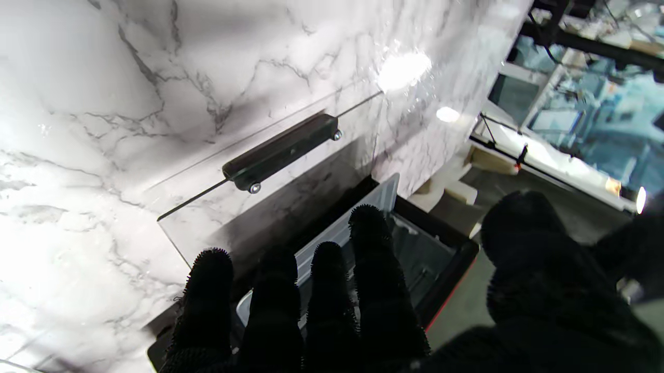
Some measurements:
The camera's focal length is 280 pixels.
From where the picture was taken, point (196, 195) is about 236 millimetres away.
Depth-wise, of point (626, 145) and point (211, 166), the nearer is point (211, 166).
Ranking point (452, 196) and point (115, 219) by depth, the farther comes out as point (452, 196).
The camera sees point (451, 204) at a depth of 1000 millimetres.
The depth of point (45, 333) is 200 millimetres.
